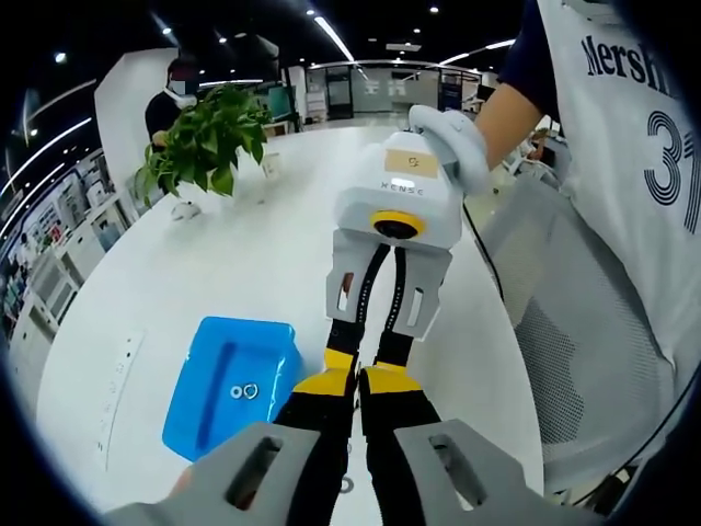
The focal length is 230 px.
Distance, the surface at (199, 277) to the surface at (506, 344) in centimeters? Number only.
50.2
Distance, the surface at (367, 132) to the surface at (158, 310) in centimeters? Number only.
137.8
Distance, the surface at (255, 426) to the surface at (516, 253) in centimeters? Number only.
39.7
